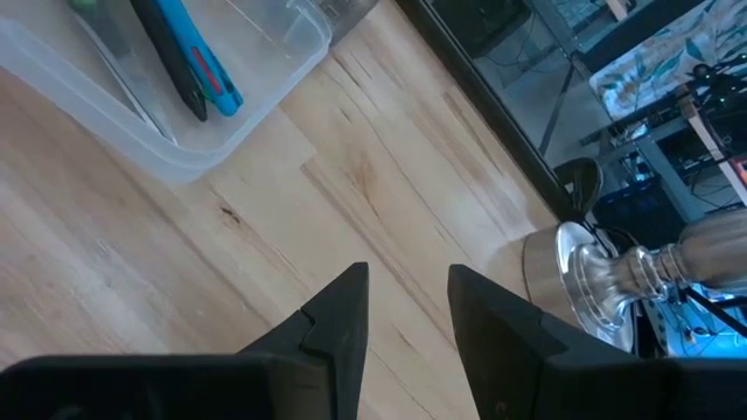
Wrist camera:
The dark pen at x=184, y=83 lies ahead of the gripper tips, along the gripper axis, by 0.096 m.
Along where the gripper points, the separation between its tips and the blue pen at x=222, y=92 is 0.098 m.
The up/down offset of the dark pen at x=184, y=83 from the tool axis, in the gripper's frame, is 0.051 m up.
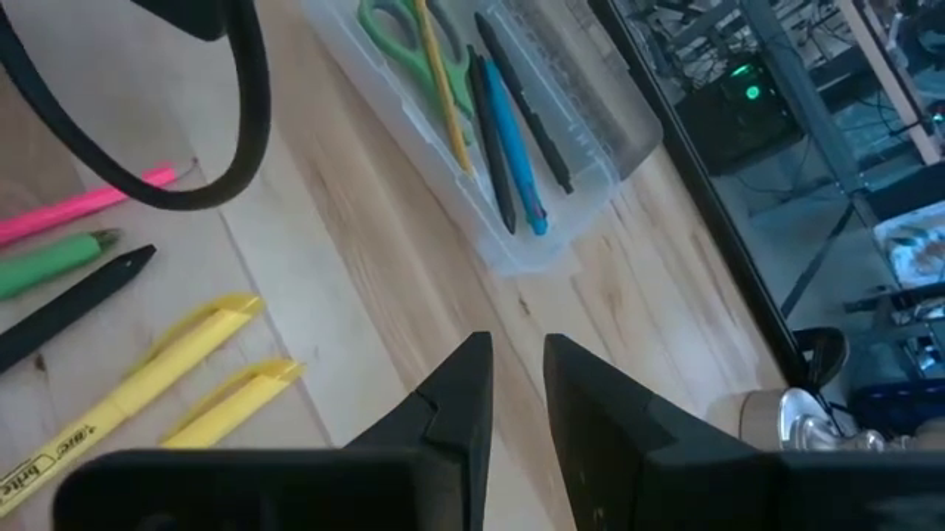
The blue pen at x=510, y=133 lies ahead of the gripper tips, along the gripper axis, by 0.245 m.
Along where the gripper points, the separation between its tips and the yellow pencil at x=431, y=44 is 0.242 m.
The up/down offset of the yellow pen at x=254, y=385 from the tool axis, in the gripper's frame, is 0.054 m down.
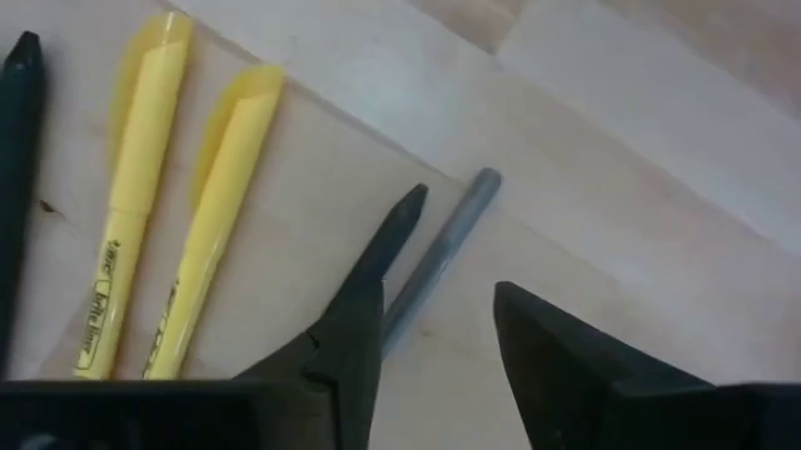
The thin grey pen at x=416, y=291 lies ahead of the gripper tips, along the gripper axis, by 0.022 m.
Along where the gripper points, the separation between its tips and the dark pen at x=23, y=68 is 0.034 m.
The up/down offset of the dark pen at x=23, y=68 from the tool axis, in the gripper's frame, is 0.058 m up.
